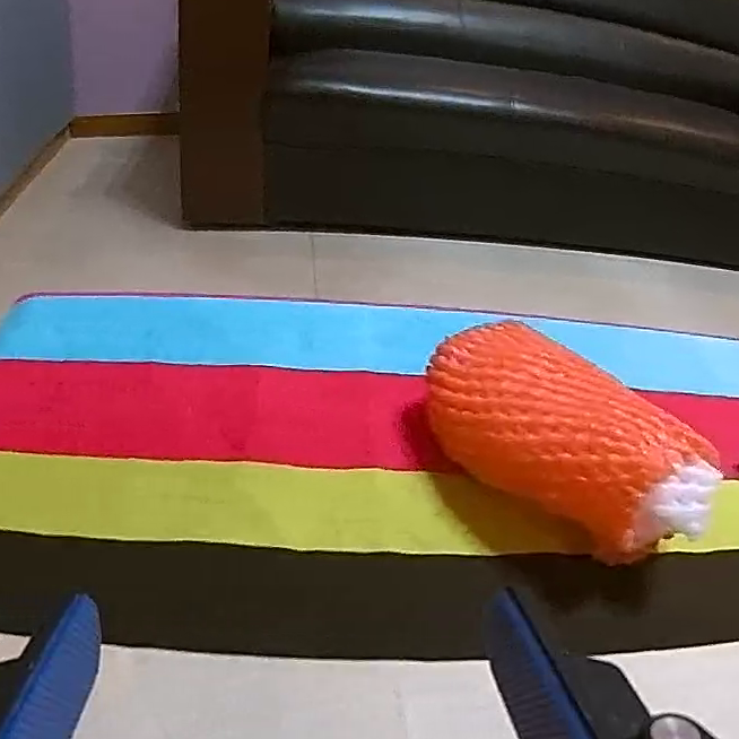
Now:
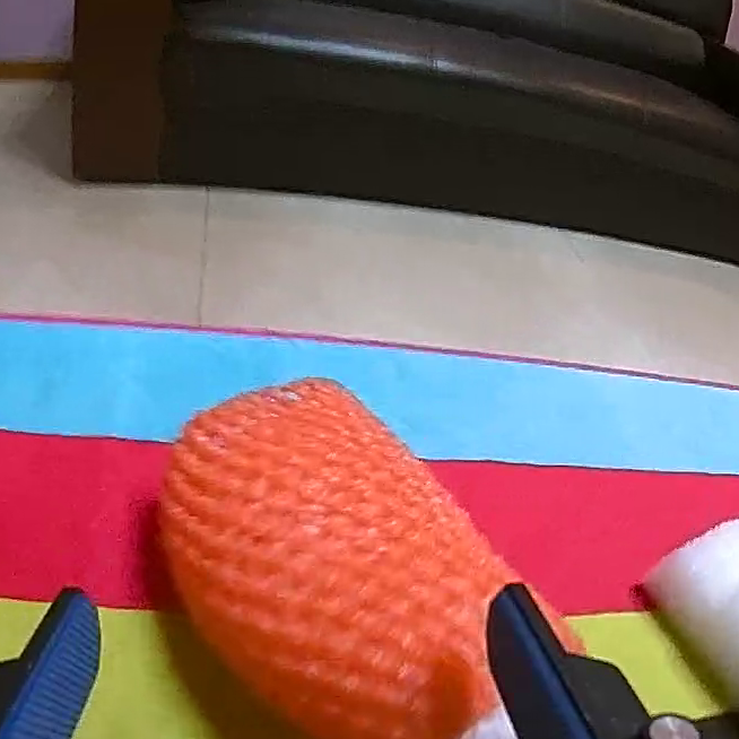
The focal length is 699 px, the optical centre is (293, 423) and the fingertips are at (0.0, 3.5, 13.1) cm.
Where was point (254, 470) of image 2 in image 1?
[496, 365]
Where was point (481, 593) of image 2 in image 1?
[659, 430]
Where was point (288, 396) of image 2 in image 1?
[500, 327]
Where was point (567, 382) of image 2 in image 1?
[669, 340]
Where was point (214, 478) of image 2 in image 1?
[467, 370]
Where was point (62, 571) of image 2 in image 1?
[356, 451]
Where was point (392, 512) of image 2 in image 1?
[589, 382]
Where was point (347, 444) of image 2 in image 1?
[549, 350]
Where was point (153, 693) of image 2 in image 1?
[439, 520]
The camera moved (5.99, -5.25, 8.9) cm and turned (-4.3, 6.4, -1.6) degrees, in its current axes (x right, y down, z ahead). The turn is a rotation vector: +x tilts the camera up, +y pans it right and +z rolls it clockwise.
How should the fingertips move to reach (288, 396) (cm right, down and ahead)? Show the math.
Same point in image 1: (500, 327)
Lens distortion: too large to triangulate
Depth ≈ 20.4 cm
Right of the camera = (x - centre x) × depth / focal length = (288 - 293) × 20.4 / 699 = -0.1 cm
Down from the camera = (y - centre y) × depth / focal length = (396 - 423) × 20.4 / 699 = -0.8 cm
From the fingertips = (right, down, depth) - fingertips = (-0.1, -0.8, 20.4) - (0.0, 3.5, 13.1) = (-0.1, -4.3, 7.3) cm
Is that point where the fingertips would close? no
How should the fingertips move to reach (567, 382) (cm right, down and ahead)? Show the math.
Same point in image 1: (669, 340)
Lens distortion: too large to triangulate
Depth ≈ 29.4 cm
Right of the camera ≈ 12.2 cm
Down from the camera ≈ -1.8 cm
From the fingertips = (right, down, depth) - fingertips = (12.2, -1.8, 29.4) - (0.0, 3.5, 13.1) = (12.2, -5.3, 16.3) cm
Is that point where the fingertips would close? no
